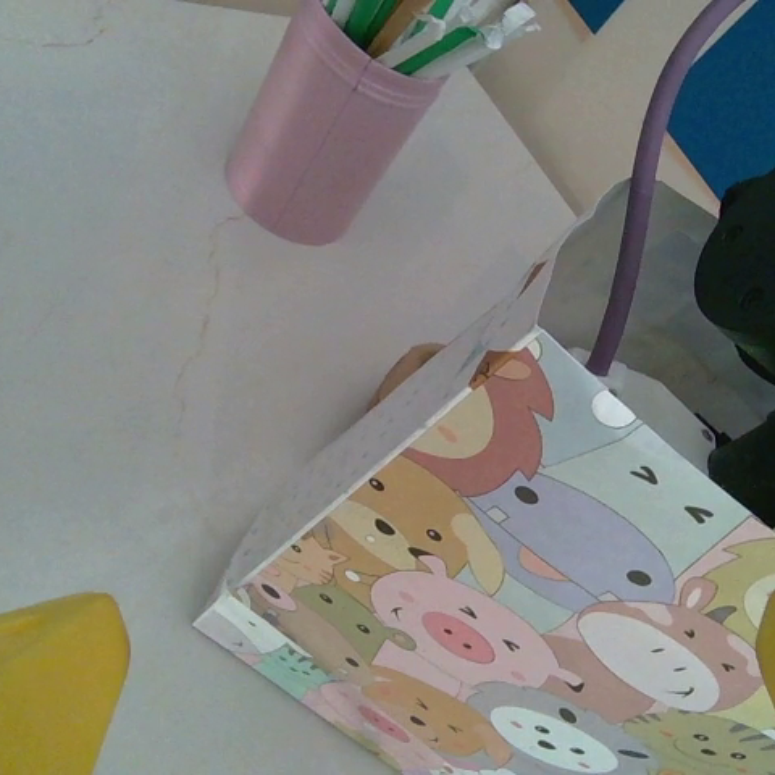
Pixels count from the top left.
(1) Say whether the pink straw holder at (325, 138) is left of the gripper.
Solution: yes
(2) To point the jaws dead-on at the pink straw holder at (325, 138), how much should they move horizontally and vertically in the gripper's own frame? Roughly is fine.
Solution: left 7 cm and up 4 cm
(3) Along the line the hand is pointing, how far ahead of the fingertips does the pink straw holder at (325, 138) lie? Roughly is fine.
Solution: 37 cm
